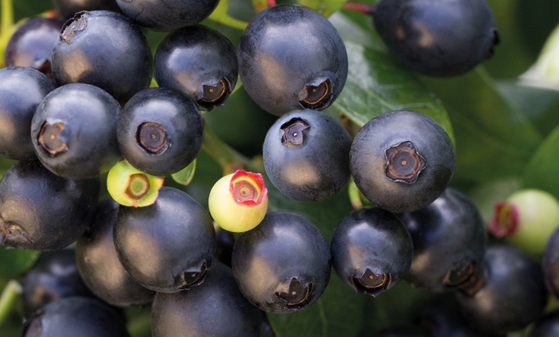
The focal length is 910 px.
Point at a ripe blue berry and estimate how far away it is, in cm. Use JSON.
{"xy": [401, 160], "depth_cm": 11.4}
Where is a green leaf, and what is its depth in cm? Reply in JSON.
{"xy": [381, 82], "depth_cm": 15.2}
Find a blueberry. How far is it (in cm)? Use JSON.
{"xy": [106, 262], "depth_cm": 12.6}
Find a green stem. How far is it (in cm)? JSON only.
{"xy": [227, 154], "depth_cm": 14.8}
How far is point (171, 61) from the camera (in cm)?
12.0
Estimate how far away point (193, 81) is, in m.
0.119
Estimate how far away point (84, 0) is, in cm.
13.4
